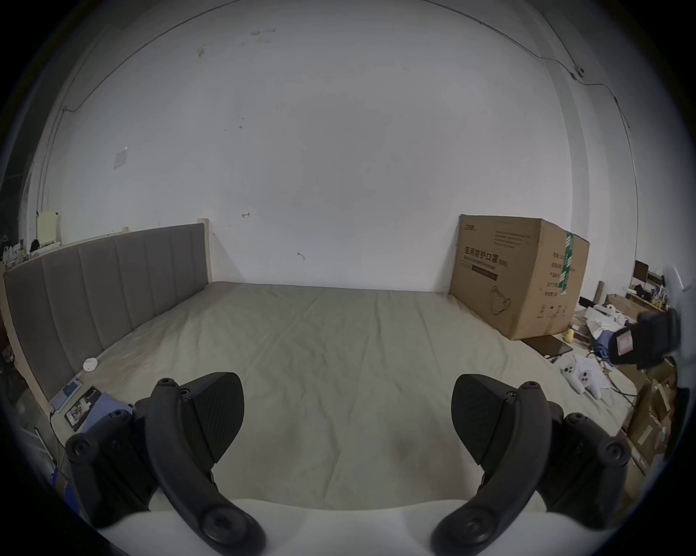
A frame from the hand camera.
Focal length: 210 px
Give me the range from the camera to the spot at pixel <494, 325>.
about 0.76 meters
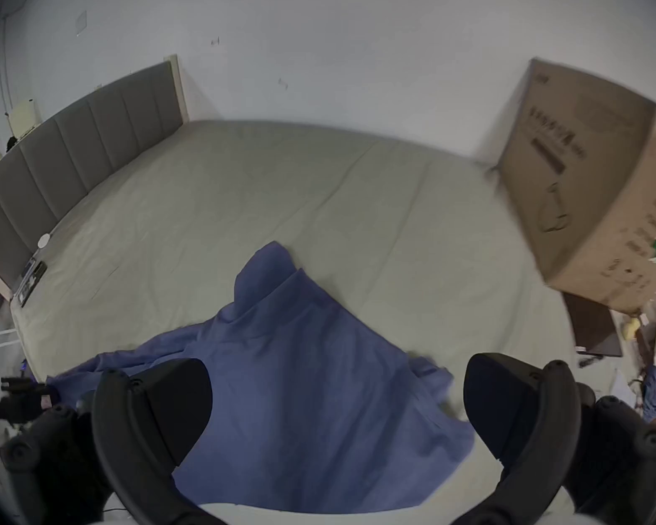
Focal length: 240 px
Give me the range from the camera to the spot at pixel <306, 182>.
about 0.58 meters
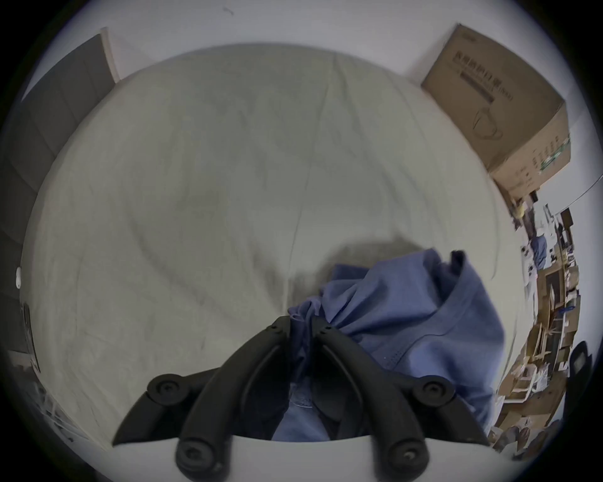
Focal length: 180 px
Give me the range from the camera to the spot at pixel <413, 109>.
about 0.32 meters
